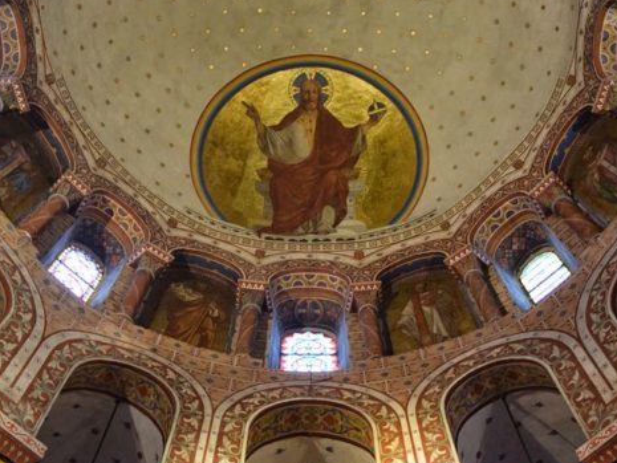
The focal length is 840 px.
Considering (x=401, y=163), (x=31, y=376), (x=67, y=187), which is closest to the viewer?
(x=31, y=376)

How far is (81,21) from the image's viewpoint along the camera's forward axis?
17649mm

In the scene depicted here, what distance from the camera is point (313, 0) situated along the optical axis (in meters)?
19.4

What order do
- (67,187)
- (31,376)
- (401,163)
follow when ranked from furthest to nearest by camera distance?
(401,163)
(67,187)
(31,376)

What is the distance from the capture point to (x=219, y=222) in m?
17.7

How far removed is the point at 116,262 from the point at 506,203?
764cm

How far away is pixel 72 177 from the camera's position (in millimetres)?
16206

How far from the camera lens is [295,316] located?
16.2 metres

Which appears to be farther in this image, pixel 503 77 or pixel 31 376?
pixel 503 77

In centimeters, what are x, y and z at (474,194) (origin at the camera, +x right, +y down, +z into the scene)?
(344, -77, 1742)

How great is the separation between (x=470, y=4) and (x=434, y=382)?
9370 millimetres

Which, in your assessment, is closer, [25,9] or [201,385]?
[201,385]

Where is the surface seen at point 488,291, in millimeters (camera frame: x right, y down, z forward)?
(3258, 1079, 15132)

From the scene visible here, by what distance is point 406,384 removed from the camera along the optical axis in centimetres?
1302

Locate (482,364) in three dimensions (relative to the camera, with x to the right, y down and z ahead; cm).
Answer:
(268, 205, 1292)

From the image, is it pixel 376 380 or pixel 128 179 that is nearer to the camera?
pixel 376 380

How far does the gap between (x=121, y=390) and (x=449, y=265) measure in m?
6.75

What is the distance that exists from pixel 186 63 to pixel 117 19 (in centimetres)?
192

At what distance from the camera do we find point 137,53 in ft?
61.8

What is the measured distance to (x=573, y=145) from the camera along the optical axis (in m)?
16.5

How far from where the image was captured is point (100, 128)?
17.8 meters

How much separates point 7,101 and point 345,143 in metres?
7.79

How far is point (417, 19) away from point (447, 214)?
16.0 feet
